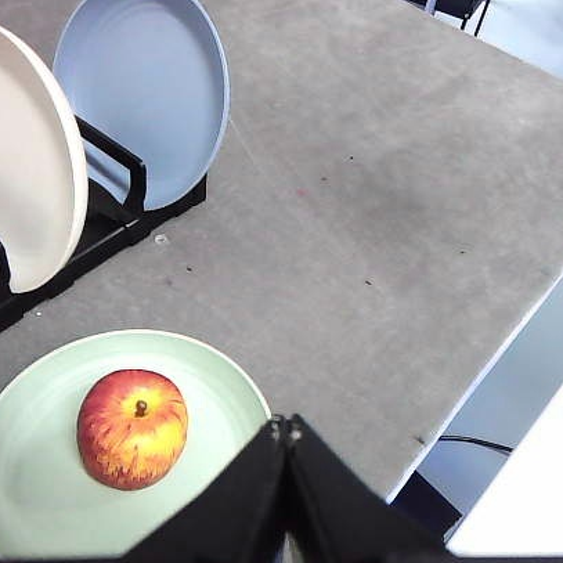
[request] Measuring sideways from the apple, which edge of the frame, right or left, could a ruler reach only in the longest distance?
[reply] right
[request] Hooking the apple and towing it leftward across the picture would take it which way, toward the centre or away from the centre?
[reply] away from the centre
